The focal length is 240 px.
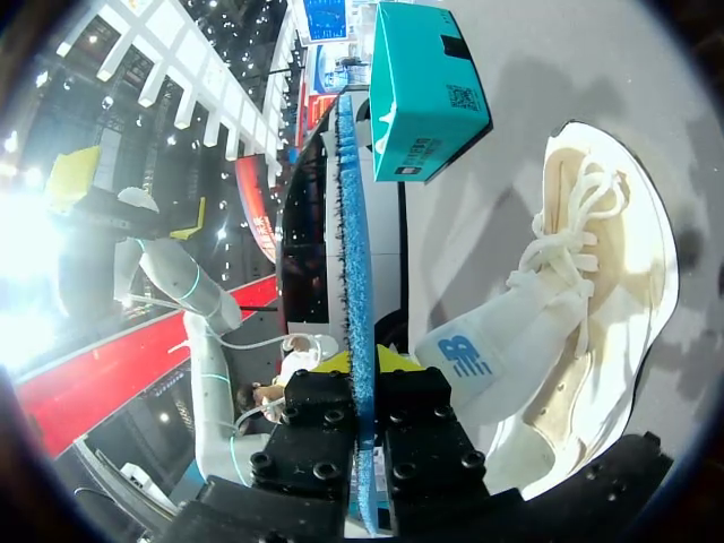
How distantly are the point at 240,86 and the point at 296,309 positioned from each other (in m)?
6.859

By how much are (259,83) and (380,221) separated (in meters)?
6.919

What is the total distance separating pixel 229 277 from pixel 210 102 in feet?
15.377

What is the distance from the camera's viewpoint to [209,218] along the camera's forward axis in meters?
4.937

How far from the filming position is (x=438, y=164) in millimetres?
470

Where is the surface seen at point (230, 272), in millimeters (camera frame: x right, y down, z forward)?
(-3561, 303, 5513)

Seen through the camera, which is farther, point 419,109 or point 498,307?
point 419,109

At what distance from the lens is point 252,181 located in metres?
5.451

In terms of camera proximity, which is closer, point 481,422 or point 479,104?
point 481,422

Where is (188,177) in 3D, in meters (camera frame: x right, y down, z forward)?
(-4.049, -1.887, 4.078)

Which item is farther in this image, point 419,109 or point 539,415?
point 419,109

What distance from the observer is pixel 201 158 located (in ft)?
14.399

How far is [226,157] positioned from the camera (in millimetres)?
5242

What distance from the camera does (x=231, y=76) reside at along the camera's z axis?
175.72 inches

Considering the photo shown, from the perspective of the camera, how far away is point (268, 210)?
552.8cm

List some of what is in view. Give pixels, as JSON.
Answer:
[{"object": "insole", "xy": [353, 273]}, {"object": "shoe", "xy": [588, 328]}]

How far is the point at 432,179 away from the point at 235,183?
20.696ft

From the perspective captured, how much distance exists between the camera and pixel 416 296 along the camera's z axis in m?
0.797
